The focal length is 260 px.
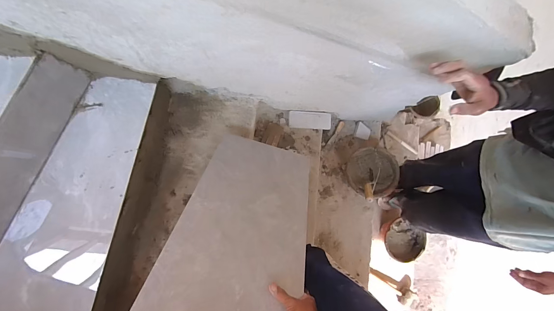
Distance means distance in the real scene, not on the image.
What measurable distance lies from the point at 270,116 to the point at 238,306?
797 millimetres

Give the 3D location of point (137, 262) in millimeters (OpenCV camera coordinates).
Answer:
(-504, 388, 990)

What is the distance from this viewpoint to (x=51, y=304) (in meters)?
0.72

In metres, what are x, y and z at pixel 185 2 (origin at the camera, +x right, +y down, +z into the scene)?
(-0.144, -0.243, 0.422)

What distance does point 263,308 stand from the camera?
0.59 metres

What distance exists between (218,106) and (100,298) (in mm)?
709

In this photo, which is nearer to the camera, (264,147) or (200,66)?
(200,66)

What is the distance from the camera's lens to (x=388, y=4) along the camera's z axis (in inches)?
16.62

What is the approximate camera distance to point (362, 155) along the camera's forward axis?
4.214 feet

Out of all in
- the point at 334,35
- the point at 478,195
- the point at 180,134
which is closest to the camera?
the point at 334,35

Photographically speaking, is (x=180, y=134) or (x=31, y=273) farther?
(x=180, y=134)

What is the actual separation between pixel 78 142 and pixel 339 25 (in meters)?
0.74

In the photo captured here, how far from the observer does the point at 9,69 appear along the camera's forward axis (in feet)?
1.86

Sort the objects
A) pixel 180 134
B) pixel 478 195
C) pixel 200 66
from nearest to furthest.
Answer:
pixel 200 66, pixel 478 195, pixel 180 134

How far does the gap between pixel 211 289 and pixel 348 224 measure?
0.96 m

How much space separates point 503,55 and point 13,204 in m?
1.25

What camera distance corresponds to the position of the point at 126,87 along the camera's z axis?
0.76 metres

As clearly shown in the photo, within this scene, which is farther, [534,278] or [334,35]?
[534,278]

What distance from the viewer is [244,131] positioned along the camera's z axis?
1031 mm

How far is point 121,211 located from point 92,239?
3.79 inches

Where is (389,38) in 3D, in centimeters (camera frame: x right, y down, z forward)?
(23.1, -24.0, 53.0)

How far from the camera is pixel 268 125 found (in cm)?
119.9

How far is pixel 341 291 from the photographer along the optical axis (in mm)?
655
